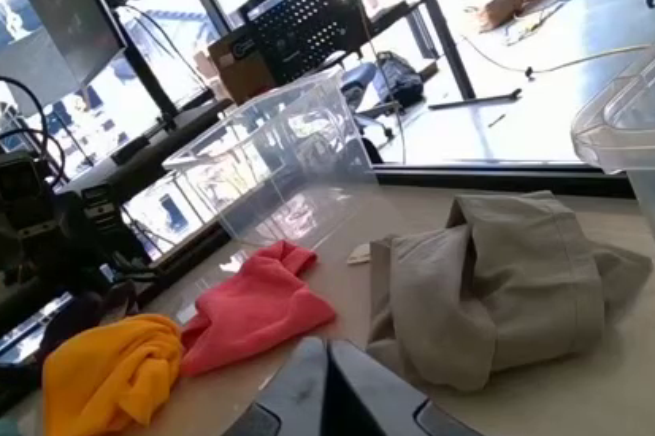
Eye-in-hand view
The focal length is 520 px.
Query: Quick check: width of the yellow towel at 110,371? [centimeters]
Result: approx. 10.0 cm
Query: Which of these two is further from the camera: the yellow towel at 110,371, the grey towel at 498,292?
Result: the yellow towel
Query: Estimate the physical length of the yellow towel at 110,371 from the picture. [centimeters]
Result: approx. 14.3 cm
